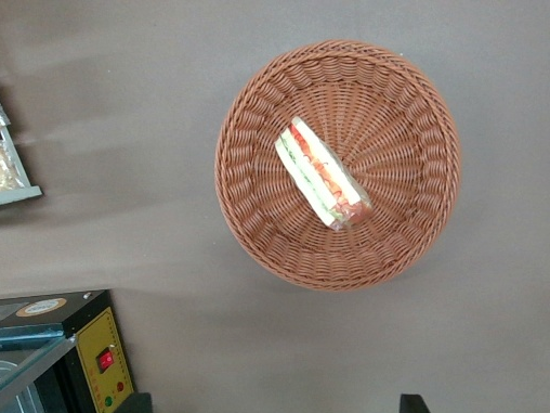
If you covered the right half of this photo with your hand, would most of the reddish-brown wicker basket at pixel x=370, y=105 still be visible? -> no
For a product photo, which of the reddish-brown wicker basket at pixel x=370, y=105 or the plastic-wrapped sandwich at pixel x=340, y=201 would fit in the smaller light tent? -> the plastic-wrapped sandwich
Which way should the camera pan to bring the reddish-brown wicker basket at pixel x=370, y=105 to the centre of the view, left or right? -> right
